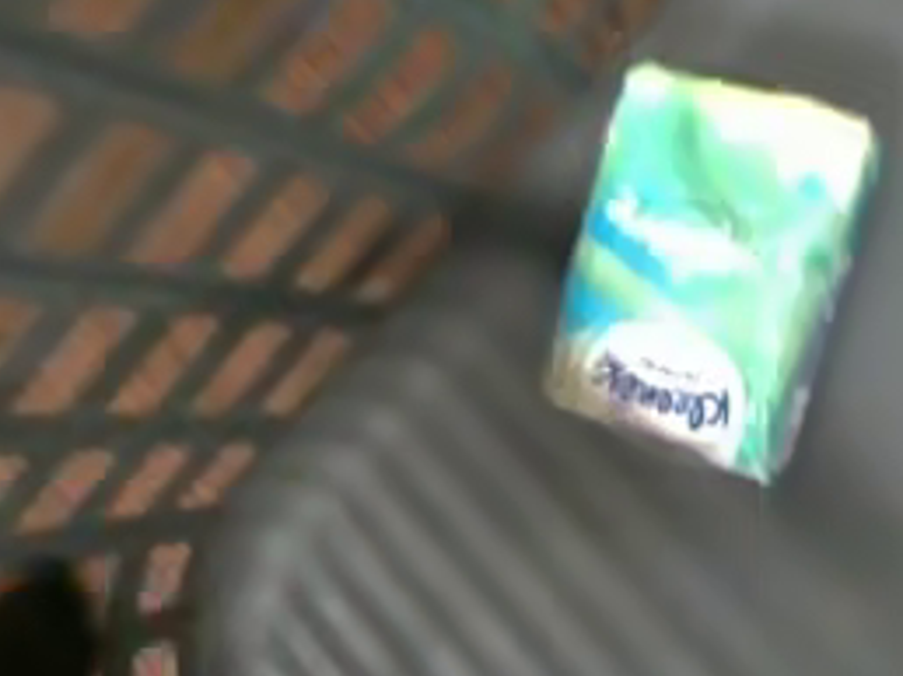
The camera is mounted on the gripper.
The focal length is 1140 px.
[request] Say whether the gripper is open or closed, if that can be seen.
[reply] I can't tell, because the gripper's jaws aren't clearly visible in the photo.
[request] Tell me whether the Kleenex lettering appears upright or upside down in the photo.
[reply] The Kleenex lettering appears upside down.
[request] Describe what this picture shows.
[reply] A blurry close-up shows a green, blue and white Kleenex tissue pack on a grey ribbed surface, beside a dark lattice with orange-brown showing through its gaps.
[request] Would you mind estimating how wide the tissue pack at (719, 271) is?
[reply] roughly 53 millimetres
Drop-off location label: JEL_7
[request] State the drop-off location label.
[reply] JEL_7
